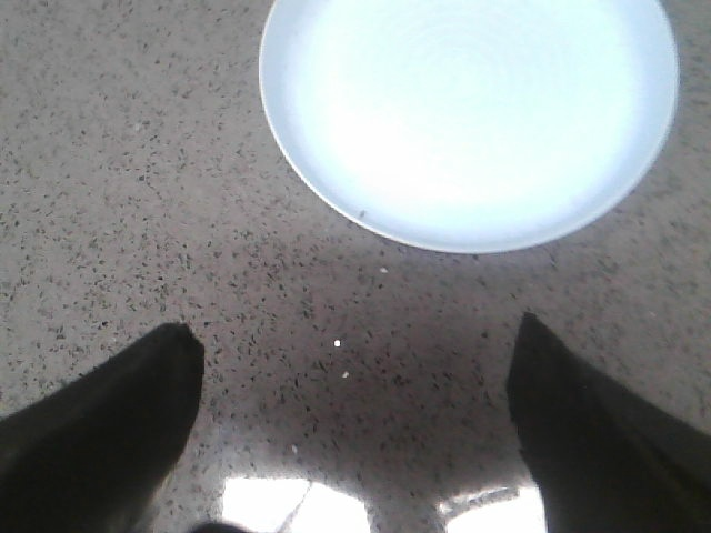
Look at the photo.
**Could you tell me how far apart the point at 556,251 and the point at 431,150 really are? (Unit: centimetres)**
7.2 centimeters

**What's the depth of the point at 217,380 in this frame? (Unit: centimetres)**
23.2 centimeters

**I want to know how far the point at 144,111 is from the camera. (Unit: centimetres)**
27.7 centimeters

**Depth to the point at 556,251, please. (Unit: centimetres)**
23.8 centimeters

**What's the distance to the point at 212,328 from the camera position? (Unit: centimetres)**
24.0 centimeters

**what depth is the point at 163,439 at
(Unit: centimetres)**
9.2 centimeters

